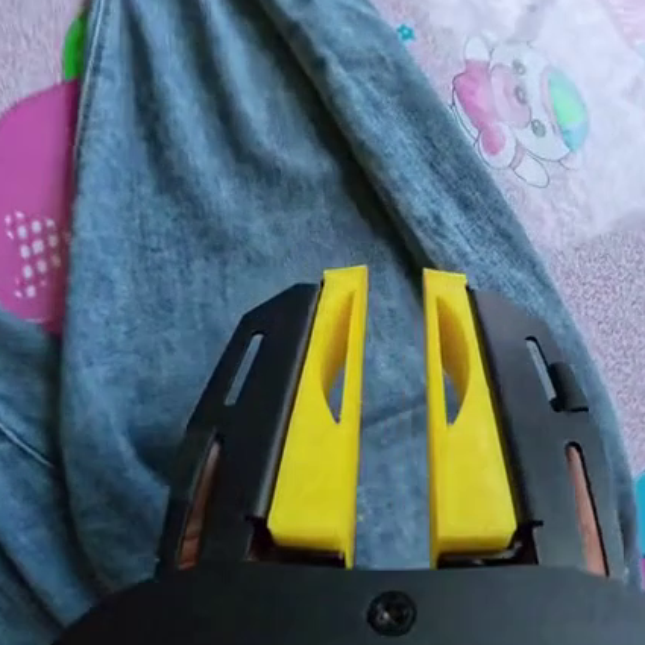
Straight-line distance, the surface at (x=267, y=34) to the surface at (x=173, y=322): 7.9 in.
Ranking the surface at (x=475, y=550) and the surface at (x=267, y=34) by depth, the farther comes out as the surface at (x=267, y=34).
Seen from the camera, the surface at (x=597, y=295) lies at a depth of 11.0 in.
